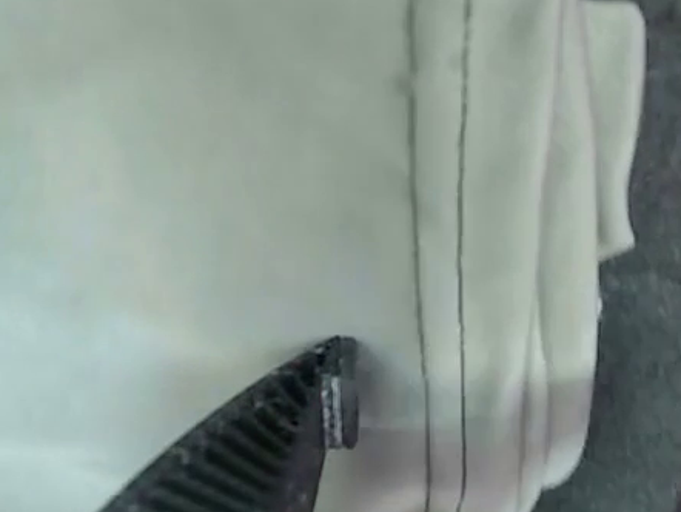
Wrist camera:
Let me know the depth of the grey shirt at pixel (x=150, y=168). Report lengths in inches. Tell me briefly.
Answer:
From the lens, the grey shirt at pixel (x=150, y=168) is about 5 inches away.
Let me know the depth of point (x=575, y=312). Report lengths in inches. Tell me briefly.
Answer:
From the lens, point (x=575, y=312) is about 6 inches away.
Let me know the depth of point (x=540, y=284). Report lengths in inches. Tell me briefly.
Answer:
From the lens, point (x=540, y=284) is about 6 inches away.
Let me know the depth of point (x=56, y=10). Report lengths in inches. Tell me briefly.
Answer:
From the lens, point (x=56, y=10) is about 5 inches away.
